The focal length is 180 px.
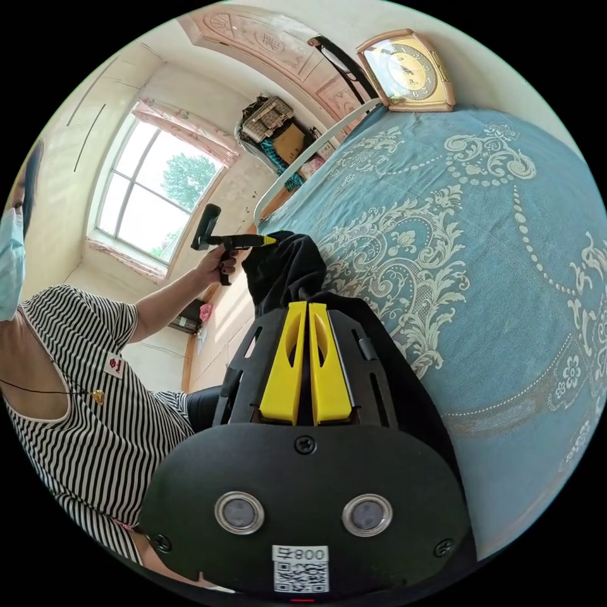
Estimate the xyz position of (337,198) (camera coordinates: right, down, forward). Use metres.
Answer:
(0.083, -0.289, 0.411)

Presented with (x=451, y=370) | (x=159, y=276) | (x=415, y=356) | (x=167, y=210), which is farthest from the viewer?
(x=159, y=276)

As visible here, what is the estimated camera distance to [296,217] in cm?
52.6

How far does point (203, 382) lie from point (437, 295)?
2.67 meters

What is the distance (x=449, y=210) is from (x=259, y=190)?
2630mm

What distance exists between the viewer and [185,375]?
103.45 inches

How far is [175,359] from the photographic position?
105.00 inches

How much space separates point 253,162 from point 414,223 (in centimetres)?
257.6

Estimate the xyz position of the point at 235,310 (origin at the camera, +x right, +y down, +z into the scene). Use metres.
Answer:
(-0.851, 0.023, 2.022)

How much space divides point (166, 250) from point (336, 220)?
11.550 ft

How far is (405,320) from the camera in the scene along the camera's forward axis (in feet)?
0.67

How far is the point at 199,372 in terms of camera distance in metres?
2.32

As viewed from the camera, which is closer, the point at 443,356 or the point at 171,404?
the point at 443,356

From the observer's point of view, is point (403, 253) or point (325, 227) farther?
point (325, 227)

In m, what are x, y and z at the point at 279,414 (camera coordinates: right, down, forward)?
(-0.010, 0.039, 0.058)

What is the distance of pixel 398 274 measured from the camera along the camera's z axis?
233 millimetres

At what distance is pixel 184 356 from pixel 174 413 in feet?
10.66

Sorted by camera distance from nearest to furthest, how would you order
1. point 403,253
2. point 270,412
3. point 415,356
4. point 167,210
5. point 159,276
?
point 270,412
point 415,356
point 403,253
point 167,210
point 159,276

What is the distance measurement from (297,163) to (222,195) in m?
2.19

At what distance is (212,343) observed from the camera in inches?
89.07

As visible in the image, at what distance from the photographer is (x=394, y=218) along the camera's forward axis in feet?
0.87

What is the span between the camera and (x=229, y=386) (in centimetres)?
6.7

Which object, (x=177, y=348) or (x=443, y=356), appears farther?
(x=177, y=348)
